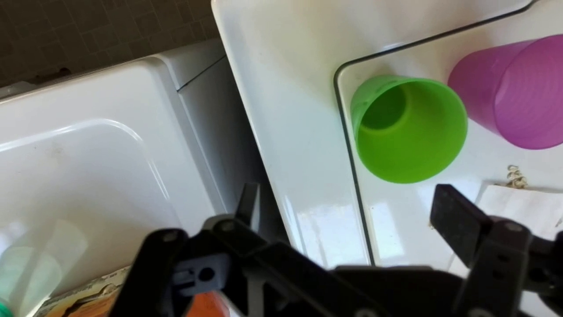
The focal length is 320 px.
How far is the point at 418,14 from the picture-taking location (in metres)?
0.274

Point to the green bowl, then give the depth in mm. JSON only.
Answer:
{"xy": [411, 129], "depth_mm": 287}

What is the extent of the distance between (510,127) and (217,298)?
327 mm

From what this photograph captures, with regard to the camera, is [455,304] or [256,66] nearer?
[455,304]

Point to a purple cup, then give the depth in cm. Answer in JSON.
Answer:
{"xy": [510, 93], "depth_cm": 28.6}

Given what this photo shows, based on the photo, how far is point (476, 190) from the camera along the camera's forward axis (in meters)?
0.338

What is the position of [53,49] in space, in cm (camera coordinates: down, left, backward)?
(-38.3, 80.1, -112.0)

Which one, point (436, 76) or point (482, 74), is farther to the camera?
point (436, 76)

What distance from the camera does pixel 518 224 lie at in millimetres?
117

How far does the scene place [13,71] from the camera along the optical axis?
1.140m

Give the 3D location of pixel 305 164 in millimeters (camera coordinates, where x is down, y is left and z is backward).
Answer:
(4, -21, -320)

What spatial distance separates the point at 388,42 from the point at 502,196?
8.04 inches

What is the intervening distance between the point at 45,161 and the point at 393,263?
380 millimetres

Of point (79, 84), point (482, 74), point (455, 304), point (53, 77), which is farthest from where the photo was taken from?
point (53, 77)

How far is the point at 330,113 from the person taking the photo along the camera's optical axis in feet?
0.995

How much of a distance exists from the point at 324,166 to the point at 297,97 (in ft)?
0.246

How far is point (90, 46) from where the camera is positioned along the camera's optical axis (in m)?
1.125

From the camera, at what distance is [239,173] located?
48.1 cm

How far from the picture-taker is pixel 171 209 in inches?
13.03
